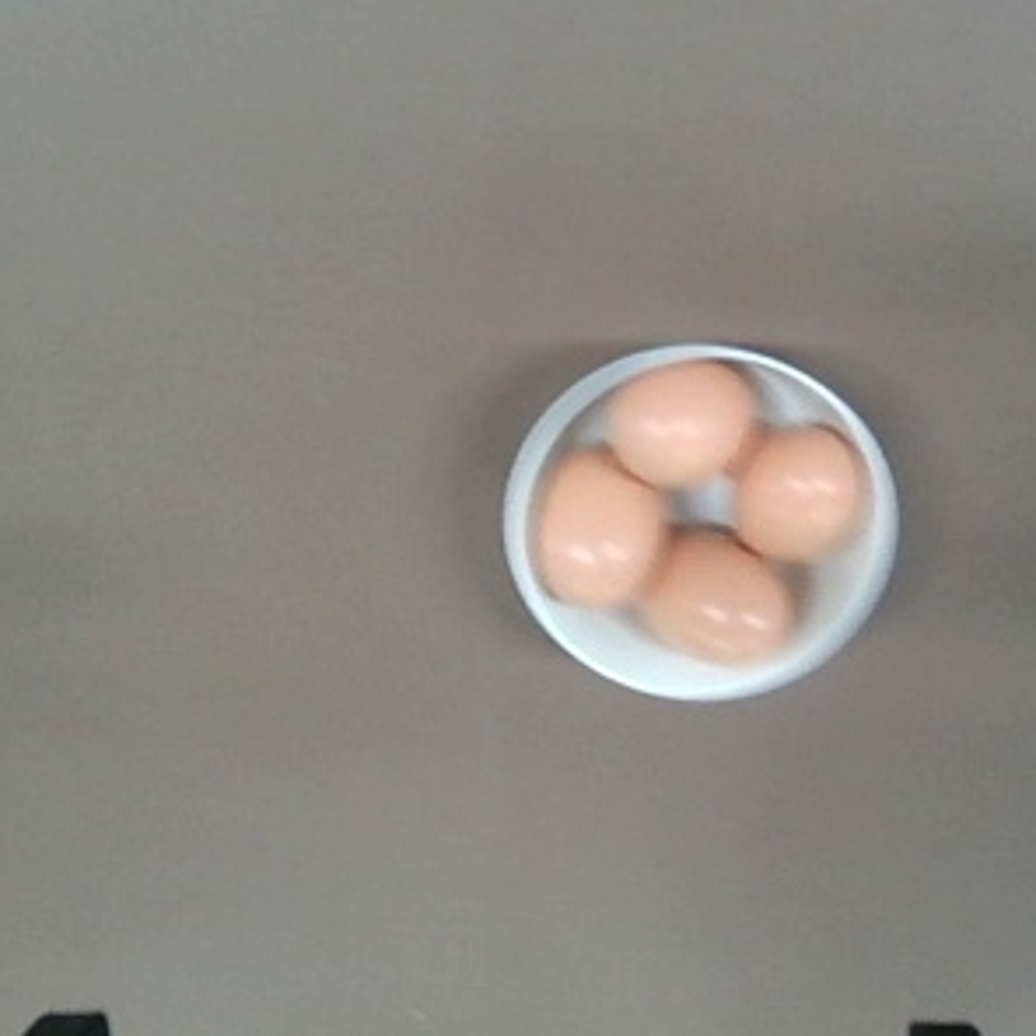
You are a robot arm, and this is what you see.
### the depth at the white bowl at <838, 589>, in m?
Its depth is about 0.442 m.

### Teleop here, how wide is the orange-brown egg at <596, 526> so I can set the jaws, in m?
It's about 0.040 m across.

